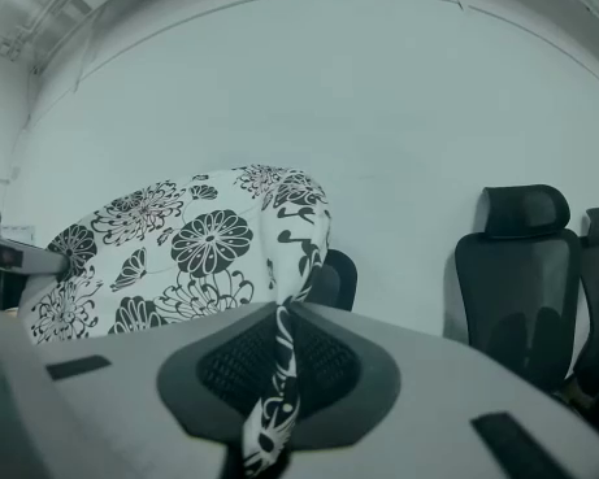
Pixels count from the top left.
Operator: Distance of the surface at [318, 48] relative to the surface at [304, 77]?
Robot: Approximately 7.9 cm.
Operator: Length of the straight line joining the surface at [286, 117] and the surface at [326, 33]?
Robot: I get 21.7 cm.
Operator: Using depth, how far is the surface at [296, 99] from the surface at [218, 33]?
Robot: About 28.6 cm, straight-line.
Operator: Distance of the surface at [298, 29] from the lens?
Robot: Roughly 25.9 cm from the viewpoint.
Operator: If I'm looking through this camera, how far away is the surface at [318, 48]?
Robot: The surface at [318, 48] sits about 25.3 cm away.
Operator: Please report the distance between the lens and the surface at [304, 77].
Robot: Depth: 25.6 cm.
Operator: Taking 20 cm as the threshold, is the surface at [218, 33] beyond it from the camera? Yes or no?
Robot: Yes.
